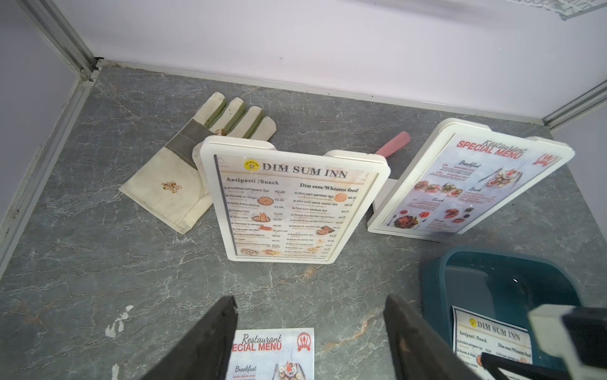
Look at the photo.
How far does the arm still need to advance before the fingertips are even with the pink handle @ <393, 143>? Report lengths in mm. Looks like 374 mm.
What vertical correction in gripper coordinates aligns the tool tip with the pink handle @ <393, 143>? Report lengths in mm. Go 37 mm down.
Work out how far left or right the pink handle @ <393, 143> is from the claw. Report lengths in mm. Should be 182 mm right.
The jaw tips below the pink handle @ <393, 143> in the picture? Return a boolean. True.
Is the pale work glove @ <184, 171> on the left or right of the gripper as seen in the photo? Left, judging by the image.
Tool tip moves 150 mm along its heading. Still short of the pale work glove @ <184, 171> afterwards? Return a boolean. True
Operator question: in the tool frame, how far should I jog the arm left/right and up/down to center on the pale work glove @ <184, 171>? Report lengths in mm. It's 211 mm left and 57 mm down.
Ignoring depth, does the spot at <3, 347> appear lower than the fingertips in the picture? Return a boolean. True.
